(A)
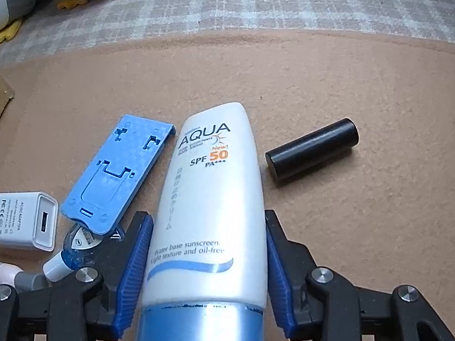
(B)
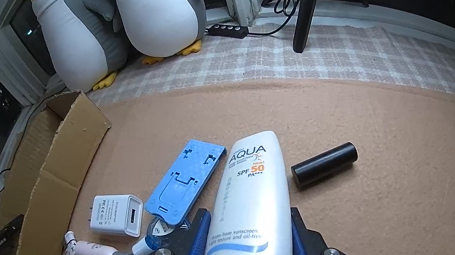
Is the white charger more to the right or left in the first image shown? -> left
